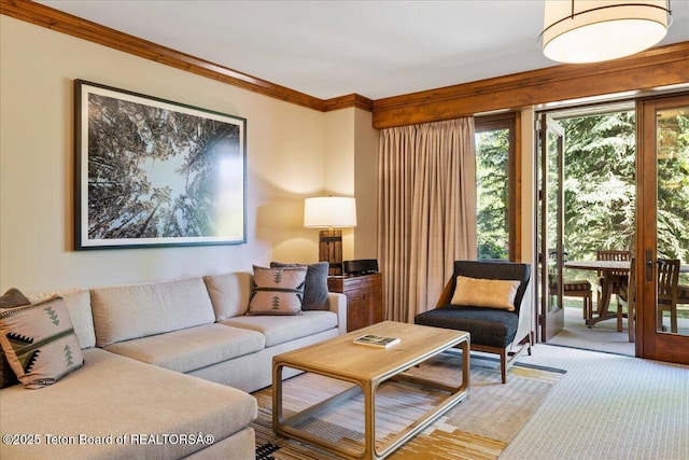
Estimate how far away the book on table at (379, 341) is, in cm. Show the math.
Endpoints: (354, 338), (397, 344)
Physical size ≈ 26.4 cm
Size in the image = √((397 − 354)² + (344 − 338)²) = 43 px
Focal length ≈ 450 px
Distance from the camera = focal length × physical size ÷ size in the image = 450 × 26.4 ÷ 43 = 276.3 cm
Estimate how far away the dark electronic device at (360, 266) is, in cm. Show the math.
Endpoints: (342, 268), (378, 266)
Physical size ≈ 36.5 cm
Size in the image = √((378 − 342)² + (268 − 266)²) = 36 px
Distance from the camera = focal length × physical size ÷ size in the image = 450 × 36.5 ÷ 36 = 456.2 cm
